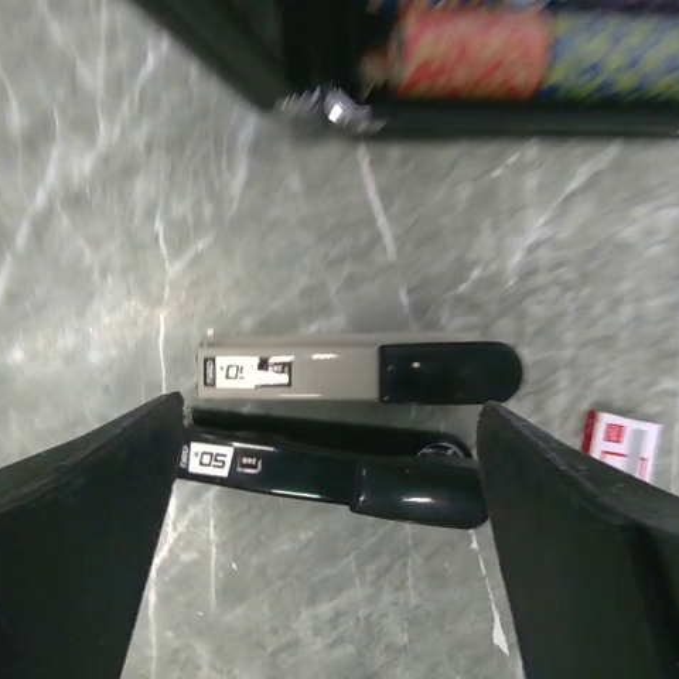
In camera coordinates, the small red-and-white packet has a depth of 11.8 inches.
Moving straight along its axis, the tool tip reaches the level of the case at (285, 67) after 5.3 inches.
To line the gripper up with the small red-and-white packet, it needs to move 6.0 inches right.
